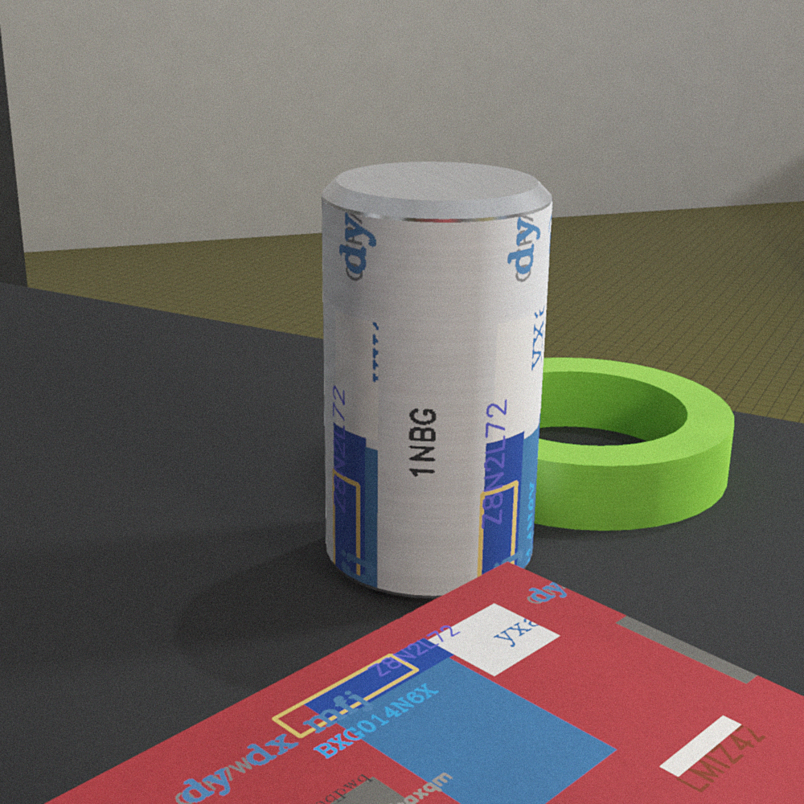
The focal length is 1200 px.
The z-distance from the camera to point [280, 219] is 347.8 cm.
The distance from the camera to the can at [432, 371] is 33.1 cm.
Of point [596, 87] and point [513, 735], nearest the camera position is point [513, 735].
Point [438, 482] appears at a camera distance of 34.3 cm.
